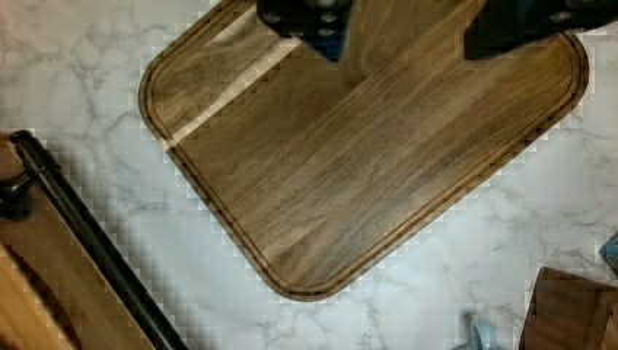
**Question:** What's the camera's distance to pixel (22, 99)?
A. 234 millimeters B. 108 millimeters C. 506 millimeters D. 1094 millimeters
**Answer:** C

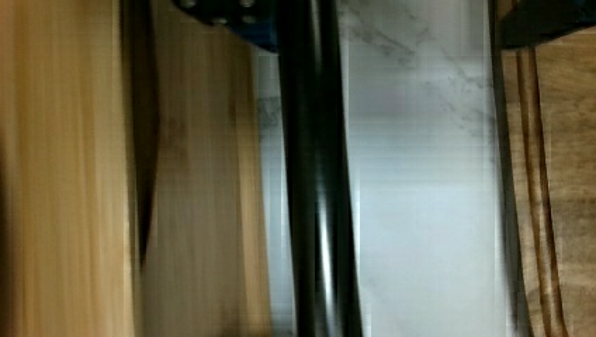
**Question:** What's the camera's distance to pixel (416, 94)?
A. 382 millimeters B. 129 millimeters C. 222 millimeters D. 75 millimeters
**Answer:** C

